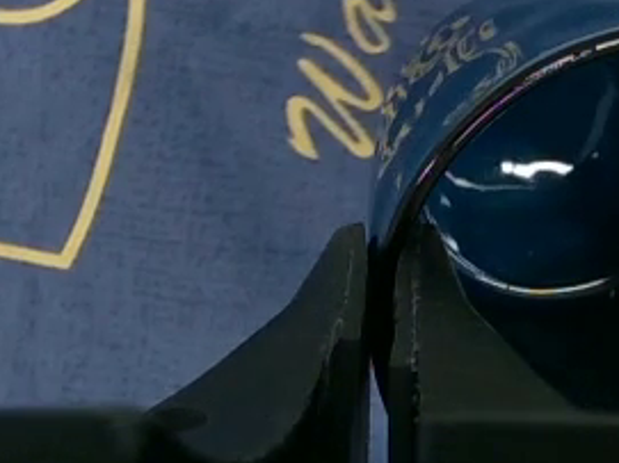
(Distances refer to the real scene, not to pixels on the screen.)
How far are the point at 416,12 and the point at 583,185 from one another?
0.219 ft

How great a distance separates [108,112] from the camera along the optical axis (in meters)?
0.26

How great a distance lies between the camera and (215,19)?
9.66 inches

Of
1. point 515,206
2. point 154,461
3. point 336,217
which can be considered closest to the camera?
point 154,461

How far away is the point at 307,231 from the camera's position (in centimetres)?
26.1

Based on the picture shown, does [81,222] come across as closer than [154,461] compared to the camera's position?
No

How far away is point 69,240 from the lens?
0.879ft

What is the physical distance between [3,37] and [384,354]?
0.20 metres

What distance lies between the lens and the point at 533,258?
21.3 cm

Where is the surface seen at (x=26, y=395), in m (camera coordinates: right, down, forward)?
(-0.082, 0.047, 0.284)

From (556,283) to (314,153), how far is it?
3.11 inches

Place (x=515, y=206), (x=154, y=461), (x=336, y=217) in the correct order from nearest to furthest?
(x=154, y=461) < (x=515, y=206) < (x=336, y=217)

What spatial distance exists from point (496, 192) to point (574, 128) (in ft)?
0.08

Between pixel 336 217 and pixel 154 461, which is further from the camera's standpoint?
pixel 336 217

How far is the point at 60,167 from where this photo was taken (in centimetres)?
26.1

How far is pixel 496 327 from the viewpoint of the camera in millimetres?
200

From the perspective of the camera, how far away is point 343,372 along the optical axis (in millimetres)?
88

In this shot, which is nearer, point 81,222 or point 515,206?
point 515,206

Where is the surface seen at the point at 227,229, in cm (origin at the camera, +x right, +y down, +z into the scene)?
(-2.3, -0.1, 26.2)

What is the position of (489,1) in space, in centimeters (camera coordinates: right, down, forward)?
(4.6, -5.9, 22.6)

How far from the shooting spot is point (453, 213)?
21.6 cm

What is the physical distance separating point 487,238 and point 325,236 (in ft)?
0.19

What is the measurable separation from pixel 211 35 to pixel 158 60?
16 mm
